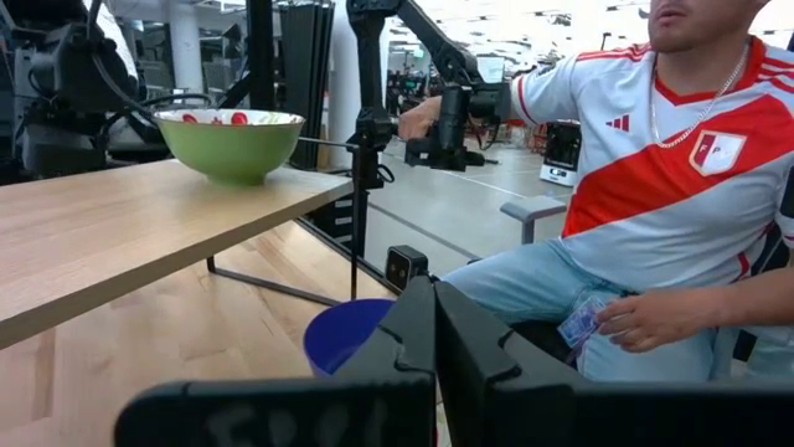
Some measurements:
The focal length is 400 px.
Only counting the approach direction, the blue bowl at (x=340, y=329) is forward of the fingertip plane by 19.5 cm.
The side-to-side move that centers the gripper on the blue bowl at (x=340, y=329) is 6.2 cm to the left.
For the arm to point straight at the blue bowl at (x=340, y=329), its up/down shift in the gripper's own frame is 14.2 cm down.
